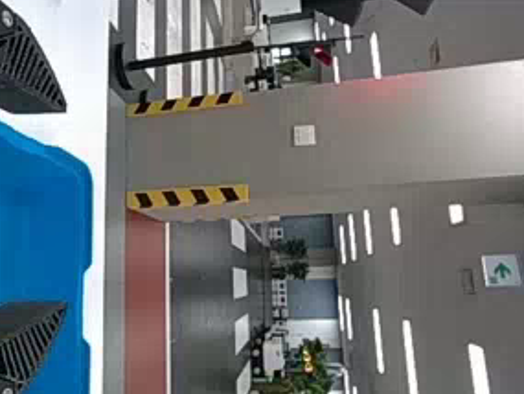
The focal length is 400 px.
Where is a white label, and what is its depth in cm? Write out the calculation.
Location: (502, 275)
Edge pixels: (502, 254), (502, 286)
Apparent size = 286 - 254 = 32 px
Actual size ≈ 22.5 cm
Depth = focal length · actual size / apparent size = 400 · 22.5 / 32 = 281.2 cm
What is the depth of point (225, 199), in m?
2.482
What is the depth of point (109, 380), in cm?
224.6
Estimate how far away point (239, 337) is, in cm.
722.8
